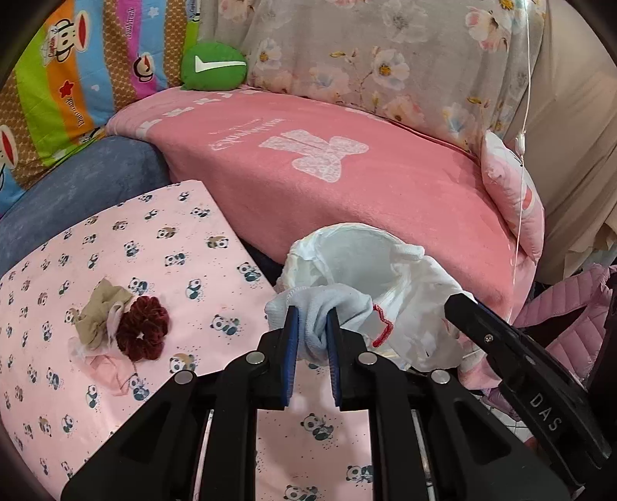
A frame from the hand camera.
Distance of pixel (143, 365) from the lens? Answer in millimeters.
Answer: 206
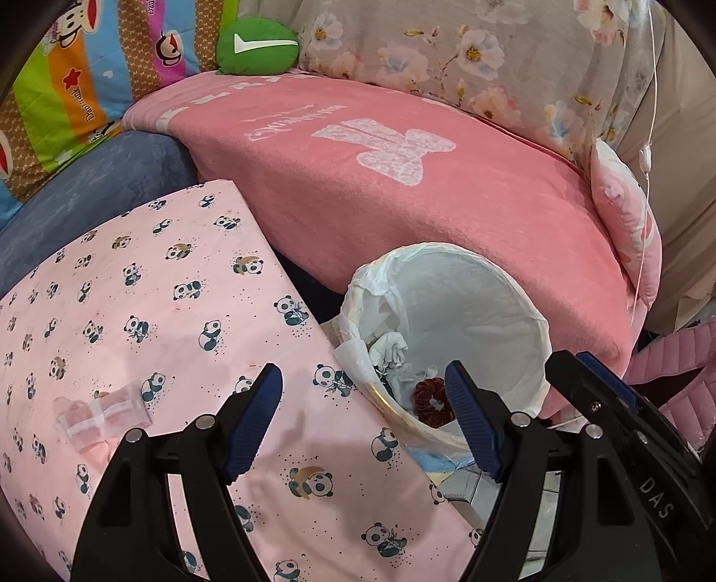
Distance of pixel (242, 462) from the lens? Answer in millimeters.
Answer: 68
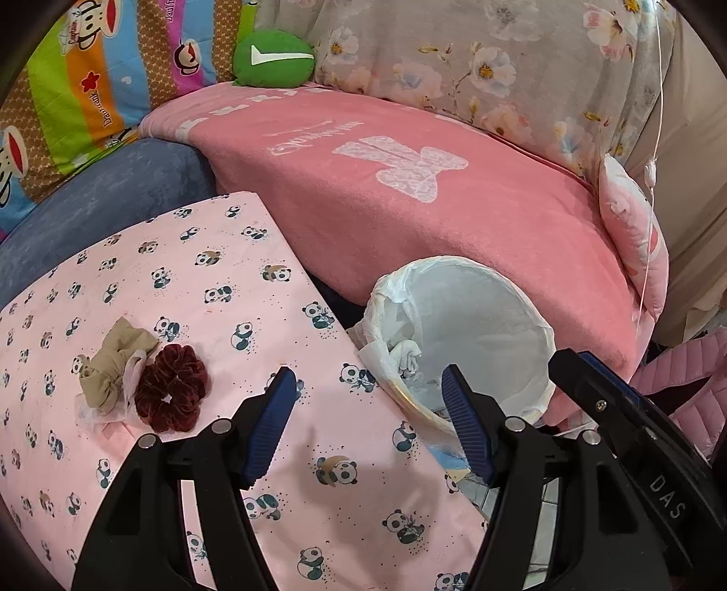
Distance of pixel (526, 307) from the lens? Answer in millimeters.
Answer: 345
